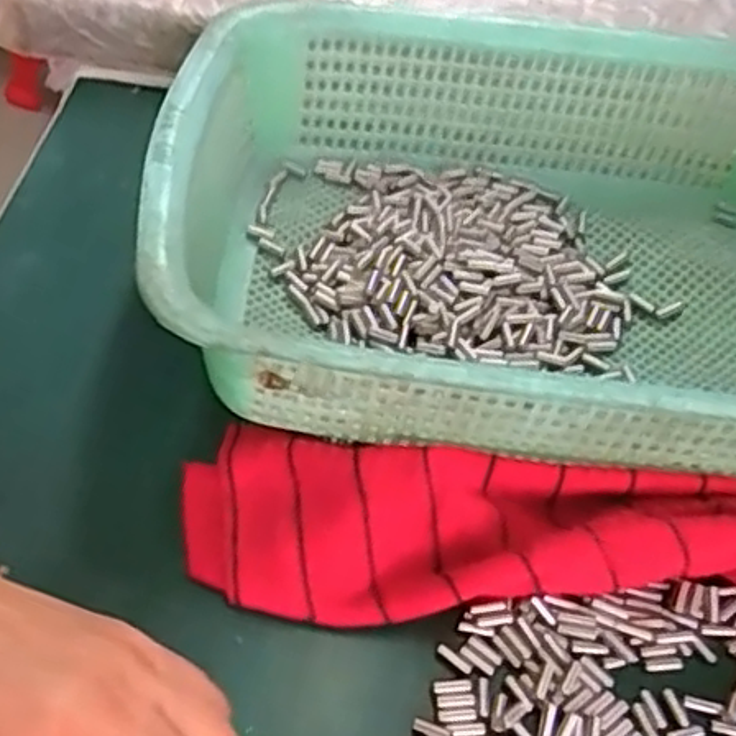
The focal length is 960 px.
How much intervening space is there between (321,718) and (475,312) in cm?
18.6

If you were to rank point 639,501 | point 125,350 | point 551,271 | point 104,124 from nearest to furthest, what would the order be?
point 639,501 → point 125,350 → point 551,271 → point 104,124

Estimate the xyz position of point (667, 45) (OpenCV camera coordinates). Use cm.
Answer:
(13.1, -14.1, 45.4)

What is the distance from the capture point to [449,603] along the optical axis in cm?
33.1

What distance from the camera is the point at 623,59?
18.00 inches

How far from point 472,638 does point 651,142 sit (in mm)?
264

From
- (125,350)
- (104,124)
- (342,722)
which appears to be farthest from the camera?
(104,124)

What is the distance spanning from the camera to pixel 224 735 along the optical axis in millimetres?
268

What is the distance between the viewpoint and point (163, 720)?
25.5 cm

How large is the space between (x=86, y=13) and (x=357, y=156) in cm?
15.9

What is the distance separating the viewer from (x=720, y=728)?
1.071ft

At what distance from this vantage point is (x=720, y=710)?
330 millimetres

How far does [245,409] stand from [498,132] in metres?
0.20

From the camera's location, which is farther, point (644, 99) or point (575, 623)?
point (644, 99)

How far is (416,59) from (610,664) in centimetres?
27.6

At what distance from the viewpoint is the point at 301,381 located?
33.4 cm

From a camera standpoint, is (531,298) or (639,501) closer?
(639,501)

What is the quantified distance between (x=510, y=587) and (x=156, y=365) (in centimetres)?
16.7

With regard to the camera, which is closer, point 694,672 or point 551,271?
point 694,672

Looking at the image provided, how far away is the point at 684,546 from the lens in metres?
0.34

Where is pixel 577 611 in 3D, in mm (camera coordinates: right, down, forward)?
(74, 87, 343)

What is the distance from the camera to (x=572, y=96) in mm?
460

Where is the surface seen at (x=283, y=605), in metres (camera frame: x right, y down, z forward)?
(-0.030, 0.084, 0.332)
